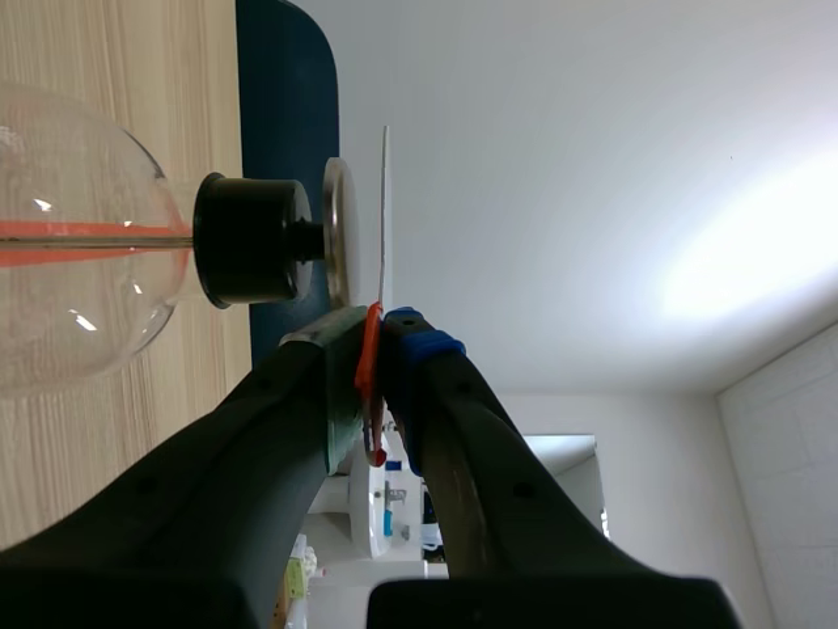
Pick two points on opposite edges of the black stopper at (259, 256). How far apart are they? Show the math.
Actual span ≈ 3.4 cm
Opposite edges: (252, 180), (264, 300)
Span in the image = sqrt((264 - 252)^2 + (300 - 180)^2) = 121 px
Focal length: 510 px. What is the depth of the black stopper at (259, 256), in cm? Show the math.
Depth = focal length * actual span / span in the image = 510 * 3.4 / 121 = 14.3 cm
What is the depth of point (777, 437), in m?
2.114
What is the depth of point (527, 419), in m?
2.526
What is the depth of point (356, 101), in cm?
106.6
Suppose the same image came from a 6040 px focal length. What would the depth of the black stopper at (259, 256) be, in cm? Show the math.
Depth = focal length * actual span / span in the image = 6040 * 3.4 / 121 = 169.7 cm
